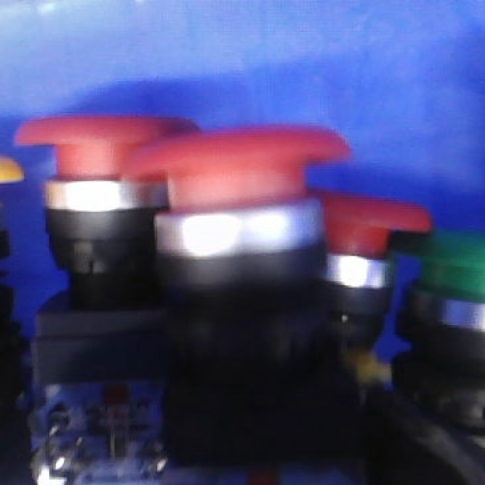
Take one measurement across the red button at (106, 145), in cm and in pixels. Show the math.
Actual size: about 1.2 cm
Edge pixels: (106, 116), (106, 179)
Size in pixels = 179 - 116 = 63 px
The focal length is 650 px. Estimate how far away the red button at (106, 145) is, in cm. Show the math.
Depth = focal length * actual size / size in pixels = 650 * 1.2 / 63 = 12.4 cm
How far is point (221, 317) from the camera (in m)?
0.103
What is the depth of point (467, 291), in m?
0.132
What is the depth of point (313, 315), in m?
0.106
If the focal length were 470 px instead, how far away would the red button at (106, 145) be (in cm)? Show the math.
Depth = focal length * actual size / size in pixels = 470 * 1.2 / 63 = 9.0 cm
